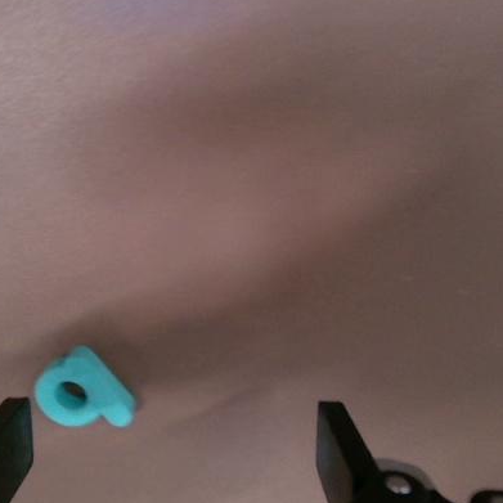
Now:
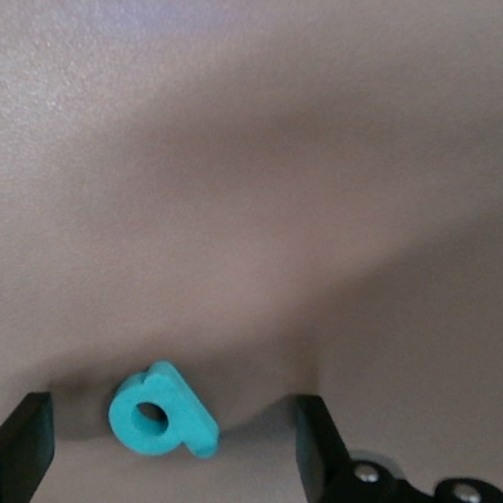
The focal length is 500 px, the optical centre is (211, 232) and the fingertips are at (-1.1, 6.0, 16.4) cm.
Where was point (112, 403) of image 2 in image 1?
[36, 383]
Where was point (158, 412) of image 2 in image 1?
[78, 389]
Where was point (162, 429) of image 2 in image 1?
[83, 403]
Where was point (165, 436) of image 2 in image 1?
[85, 410]
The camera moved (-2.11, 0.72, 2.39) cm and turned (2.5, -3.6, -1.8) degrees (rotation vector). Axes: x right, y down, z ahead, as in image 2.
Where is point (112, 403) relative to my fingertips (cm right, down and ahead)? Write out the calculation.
In image 1: (36, 383)
Lens distortion: small
Without the rotation = (36, 383) rotated by (-2.5, 3.6, 1.8) degrees = (63, 399)
Disparity in x = 63 - 112 = -49 px
Pixels from centre = 63 - 211 = -148 px
Depth = (focal length * move right - pixels from centre * move ahead) / disparity = (500 * (-2.11) - (-148) * 2.39) / (-49) = (-1055 - (-353.72)) / (-49) = -701.28 / (-49) = 14.3 cm
Right of the camera = (x - centre x) * depth / focal length = (112 - 211) * 14.3 / 500 = -2.8 cm
Down from the camera = (y - centre y) * depth / focal length = (403 - 232) * 14.3 / 500 = 4.9 cm
From the fingertips = (right, down, depth) - fingertips = (-2.8, 4.9, 14.3) - (-1.1, 6.0, 16.4) = (-1.7, -1.1, -2.1) cm
Between the fingers? maybe
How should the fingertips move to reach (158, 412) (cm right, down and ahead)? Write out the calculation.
In image 1: (78, 389)
Lens distortion: small
Without the rotation = (78, 389) rotated by (-2.5, 3.6, 1.8) degrees = (104, 407)
Disparity in x = 104 - 158 = -54 px
Pixels from centre = 104 - 211 = -107 px
Depth = (focal length * move right - pixels from centre * move ahead) / disparity = (500 * (-2.11) - (-107) * 2.39) / (-54) = (-1055 - (-255.73)) / (-54) = -799.27 / (-54) = 14.8 cm
Right of the camera = (x - centre x) * depth / focal length = (158 - 211) * 14.8 / 500 = -1.6 cm
Down from the camera = (y - centre y) * depth / focal length = (412 - 232) * 14.8 / 500 = 5.3 cm
From the fingertips = (right, down, depth) - fingertips = (-1.6, 5.3, 14.8) - (-1.1, 6.0, 16.4) = (-0.5, -0.7, -1.6) cm
Between the fingers? yes
